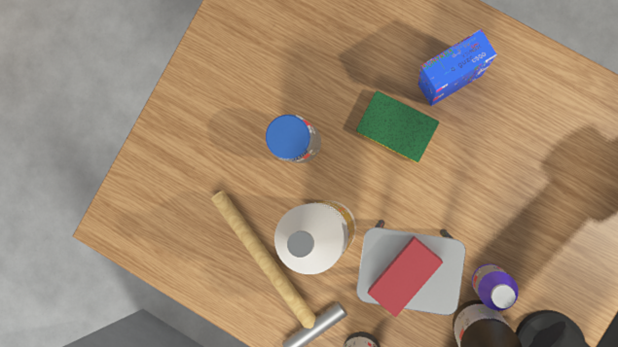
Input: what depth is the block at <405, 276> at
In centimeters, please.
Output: 78.1 cm
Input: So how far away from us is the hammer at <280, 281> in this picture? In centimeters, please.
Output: 108.5 cm
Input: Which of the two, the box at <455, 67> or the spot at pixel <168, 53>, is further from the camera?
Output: The spot at pixel <168, 53>
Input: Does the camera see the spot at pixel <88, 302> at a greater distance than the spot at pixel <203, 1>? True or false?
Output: True
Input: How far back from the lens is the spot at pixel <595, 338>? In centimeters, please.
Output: 104.4 cm
